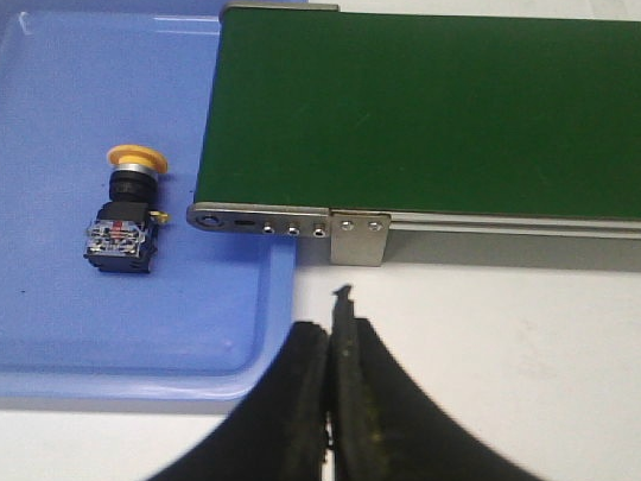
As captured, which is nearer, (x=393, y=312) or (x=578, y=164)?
(x=578, y=164)

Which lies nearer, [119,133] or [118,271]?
[118,271]

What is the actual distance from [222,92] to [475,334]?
21.3 cm

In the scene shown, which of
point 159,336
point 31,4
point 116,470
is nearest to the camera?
point 116,470

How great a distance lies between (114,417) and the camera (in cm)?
33.6

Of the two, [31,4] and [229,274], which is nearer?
[229,274]

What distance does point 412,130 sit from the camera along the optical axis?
1.110ft

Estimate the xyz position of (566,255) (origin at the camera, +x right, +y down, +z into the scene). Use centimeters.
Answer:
(16.0, 1.0, 37.9)

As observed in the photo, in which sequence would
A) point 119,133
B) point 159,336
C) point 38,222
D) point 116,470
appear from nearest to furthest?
point 116,470 < point 159,336 < point 38,222 < point 119,133

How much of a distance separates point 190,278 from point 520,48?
0.252 metres

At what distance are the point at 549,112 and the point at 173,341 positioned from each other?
0.856 ft

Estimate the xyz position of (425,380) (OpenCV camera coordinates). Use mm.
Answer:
(63, 83, 350)

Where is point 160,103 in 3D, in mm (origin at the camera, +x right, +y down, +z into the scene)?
(-116, -99, 426)

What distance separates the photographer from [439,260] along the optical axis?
380 millimetres

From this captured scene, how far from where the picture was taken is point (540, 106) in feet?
1.128

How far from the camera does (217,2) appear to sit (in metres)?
0.448

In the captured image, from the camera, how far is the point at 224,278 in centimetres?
37.2

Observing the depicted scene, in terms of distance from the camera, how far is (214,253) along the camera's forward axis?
38.0 cm

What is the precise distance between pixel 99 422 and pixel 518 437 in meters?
0.237

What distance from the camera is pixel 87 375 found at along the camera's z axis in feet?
1.059

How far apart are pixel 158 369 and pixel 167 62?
0.231m

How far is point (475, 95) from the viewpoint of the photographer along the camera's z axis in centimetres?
34.8

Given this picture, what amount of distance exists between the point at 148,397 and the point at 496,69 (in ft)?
0.906
